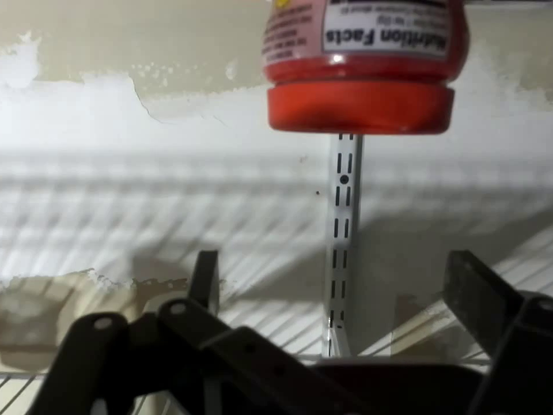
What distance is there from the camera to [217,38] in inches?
15.58

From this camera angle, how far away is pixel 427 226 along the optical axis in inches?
16.68

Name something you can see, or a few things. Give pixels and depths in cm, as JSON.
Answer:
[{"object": "red cap", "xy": [360, 107], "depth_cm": 12.7}, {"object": "label", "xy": [383, 26], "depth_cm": 11.9}]

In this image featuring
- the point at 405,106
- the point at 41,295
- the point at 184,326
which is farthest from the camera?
the point at 41,295

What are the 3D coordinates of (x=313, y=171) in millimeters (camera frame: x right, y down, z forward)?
(36, -35, 417)

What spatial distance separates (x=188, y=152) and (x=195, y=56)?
91mm

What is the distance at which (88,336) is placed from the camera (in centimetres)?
9.7

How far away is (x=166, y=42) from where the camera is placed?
39.7cm

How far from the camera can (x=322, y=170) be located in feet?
1.368

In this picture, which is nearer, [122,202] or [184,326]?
[184,326]

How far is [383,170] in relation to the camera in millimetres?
413

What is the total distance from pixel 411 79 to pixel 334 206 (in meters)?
0.294

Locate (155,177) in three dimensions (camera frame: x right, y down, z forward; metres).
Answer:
(-0.122, -0.030, 0.420)

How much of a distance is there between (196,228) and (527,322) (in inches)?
13.92

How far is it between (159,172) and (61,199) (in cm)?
10.7

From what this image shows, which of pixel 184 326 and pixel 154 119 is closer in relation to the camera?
pixel 184 326

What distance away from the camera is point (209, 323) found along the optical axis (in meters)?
0.104

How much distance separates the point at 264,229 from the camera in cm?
42.8
